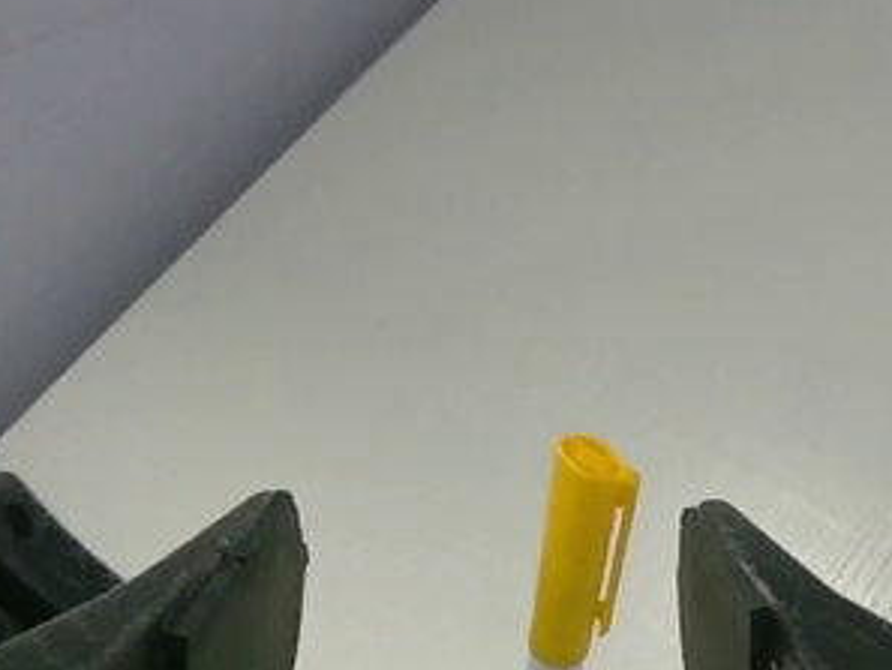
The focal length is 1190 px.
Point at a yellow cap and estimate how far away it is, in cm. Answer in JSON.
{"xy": [596, 488], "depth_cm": 19.2}
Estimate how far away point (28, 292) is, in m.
0.731
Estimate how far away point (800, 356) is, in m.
0.472
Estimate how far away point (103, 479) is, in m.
0.619
